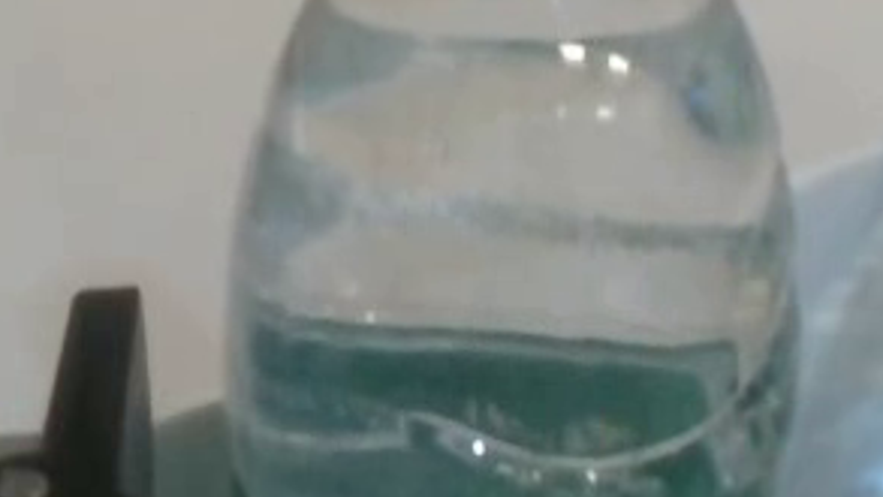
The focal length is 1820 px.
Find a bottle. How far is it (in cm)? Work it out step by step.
Position in the image: (513, 314)
Edges: (266, 115), (773, 115)
Size in the image = 773 - 266 = 507 px
Real size ≈ 5.0 cm
Distance = focal length × real size / size in the image = 1820 × 5.0 / 507 = 17.9 cm
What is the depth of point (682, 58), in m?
0.17
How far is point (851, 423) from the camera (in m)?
0.31
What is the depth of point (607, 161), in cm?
17.1
